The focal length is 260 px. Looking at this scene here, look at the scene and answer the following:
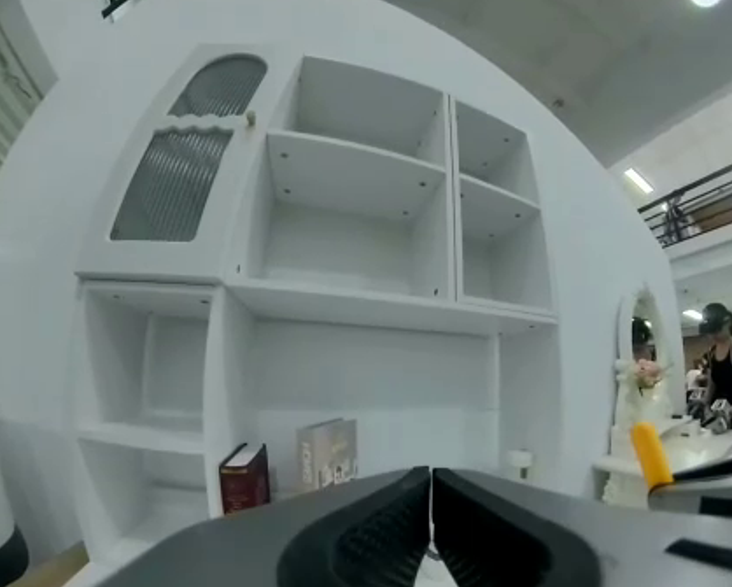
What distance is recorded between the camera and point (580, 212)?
3.402 feet

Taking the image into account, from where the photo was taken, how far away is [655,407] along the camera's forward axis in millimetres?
736

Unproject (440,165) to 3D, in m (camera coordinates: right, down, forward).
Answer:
(0.168, -0.317, 0.611)

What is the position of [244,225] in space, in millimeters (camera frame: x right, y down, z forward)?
(-228, -130, 498)

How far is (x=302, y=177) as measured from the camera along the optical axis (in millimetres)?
648

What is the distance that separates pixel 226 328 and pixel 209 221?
18.0 cm

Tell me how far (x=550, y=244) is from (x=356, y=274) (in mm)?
527

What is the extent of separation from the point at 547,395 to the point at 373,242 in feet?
2.037

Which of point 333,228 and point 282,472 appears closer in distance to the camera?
point 282,472

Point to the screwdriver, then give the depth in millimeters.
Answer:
(647, 452), 91 millimeters

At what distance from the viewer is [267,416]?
0.600m

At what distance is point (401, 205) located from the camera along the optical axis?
2.358 ft

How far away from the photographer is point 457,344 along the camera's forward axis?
0.736 m

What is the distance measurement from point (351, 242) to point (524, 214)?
494 millimetres

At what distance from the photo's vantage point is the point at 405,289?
0.742m

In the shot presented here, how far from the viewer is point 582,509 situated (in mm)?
45

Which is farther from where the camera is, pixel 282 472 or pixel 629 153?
pixel 629 153
